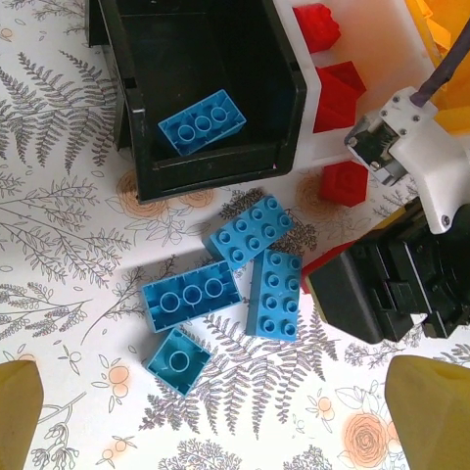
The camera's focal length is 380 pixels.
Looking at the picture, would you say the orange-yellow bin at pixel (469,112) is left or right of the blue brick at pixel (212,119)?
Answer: right
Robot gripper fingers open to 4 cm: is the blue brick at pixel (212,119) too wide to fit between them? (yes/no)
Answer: no
